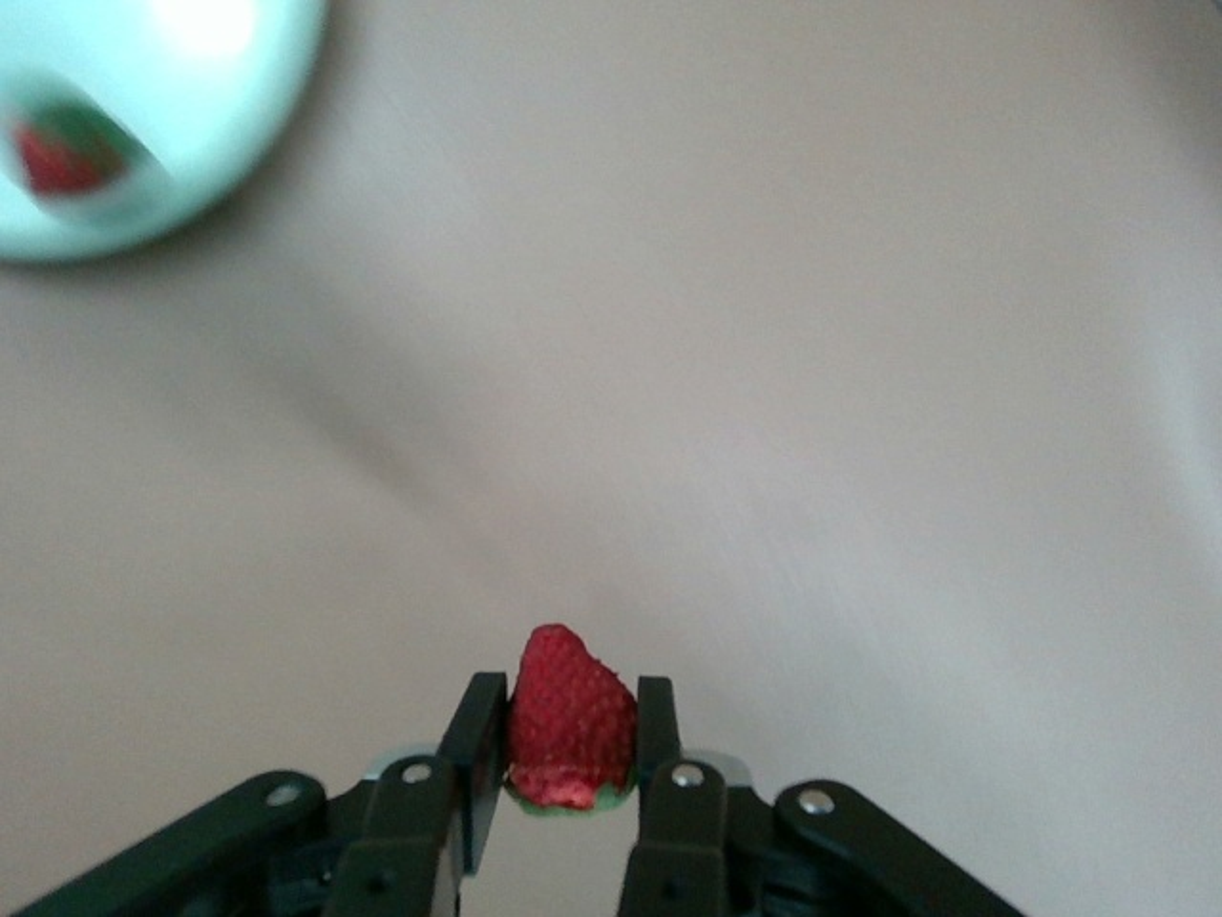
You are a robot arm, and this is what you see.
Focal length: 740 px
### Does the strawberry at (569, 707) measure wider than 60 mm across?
No

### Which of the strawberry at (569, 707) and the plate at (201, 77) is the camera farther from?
The plate, by depth.

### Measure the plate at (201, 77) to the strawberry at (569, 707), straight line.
~23 cm

